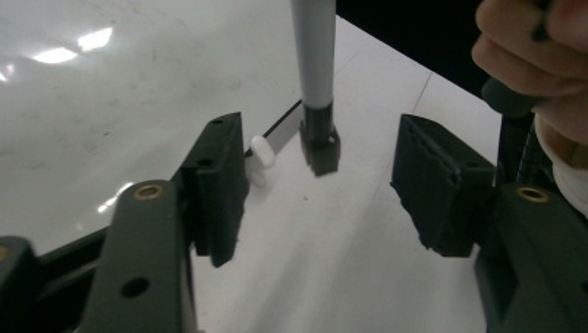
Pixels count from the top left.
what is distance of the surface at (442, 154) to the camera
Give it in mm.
87 mm.

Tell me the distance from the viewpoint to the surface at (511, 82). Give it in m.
0.14 m.

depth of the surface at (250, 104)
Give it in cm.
21 cm.

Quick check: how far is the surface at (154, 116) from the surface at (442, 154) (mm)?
132 mm.

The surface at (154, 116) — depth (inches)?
6 in.

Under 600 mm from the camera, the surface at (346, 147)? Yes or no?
Yes.

